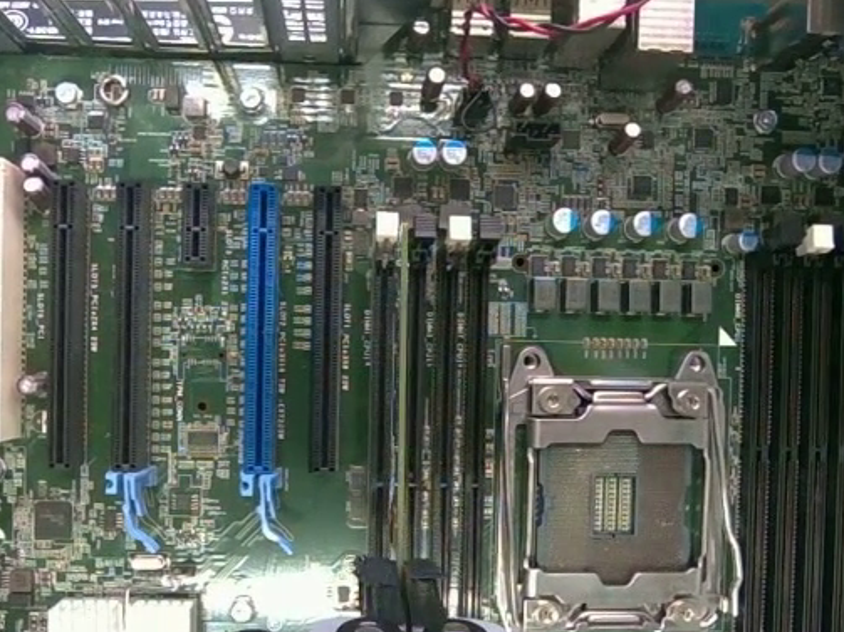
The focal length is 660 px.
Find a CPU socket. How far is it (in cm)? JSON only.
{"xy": [613, 512], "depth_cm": 21.8}
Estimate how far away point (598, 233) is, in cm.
21.2
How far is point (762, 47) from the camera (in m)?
0.218
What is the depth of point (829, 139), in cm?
22.3
